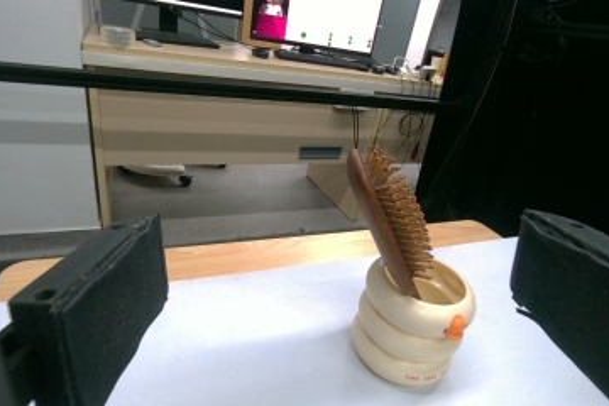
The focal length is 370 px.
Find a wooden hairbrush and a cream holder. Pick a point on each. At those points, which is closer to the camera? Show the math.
Wooden hairbrush: pixel (389, 207), depth: about 27.5 cm
Cream holder: pixel (408, 330), depth: about 31.8 cm
Comparison: 27.5 < 31.8
Closer: wooden hairbrush
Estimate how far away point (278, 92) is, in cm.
111.3
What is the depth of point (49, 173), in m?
1.250
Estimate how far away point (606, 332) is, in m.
0.068
